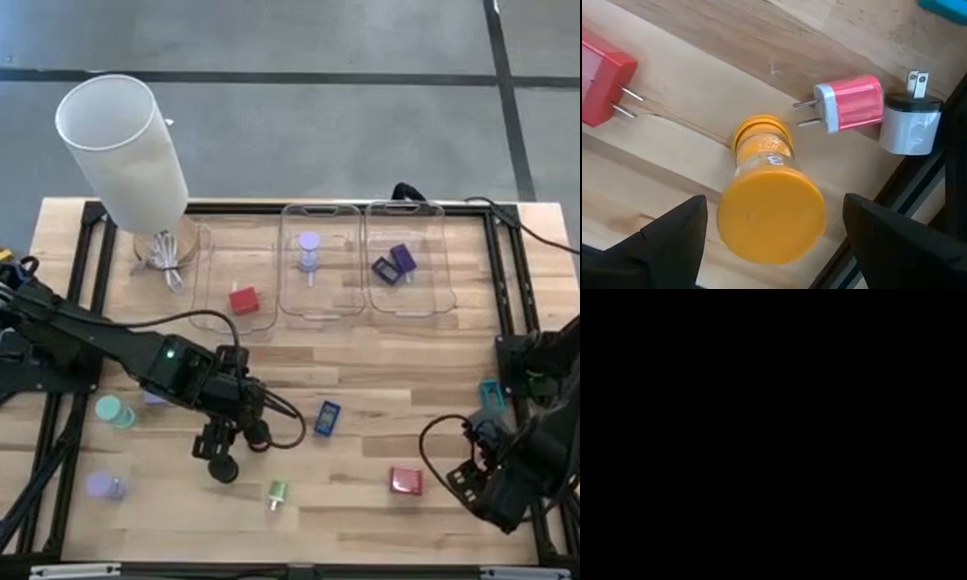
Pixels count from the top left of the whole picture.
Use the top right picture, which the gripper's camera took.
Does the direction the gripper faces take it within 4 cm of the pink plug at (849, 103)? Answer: no
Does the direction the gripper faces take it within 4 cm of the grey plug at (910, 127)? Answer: no
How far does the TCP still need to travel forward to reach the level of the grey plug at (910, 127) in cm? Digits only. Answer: 6.9
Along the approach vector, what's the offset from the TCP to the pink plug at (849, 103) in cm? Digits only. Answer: 6.9
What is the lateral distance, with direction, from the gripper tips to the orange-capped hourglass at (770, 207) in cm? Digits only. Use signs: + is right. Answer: -0.4
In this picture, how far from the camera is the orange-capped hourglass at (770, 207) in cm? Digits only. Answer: 10.3
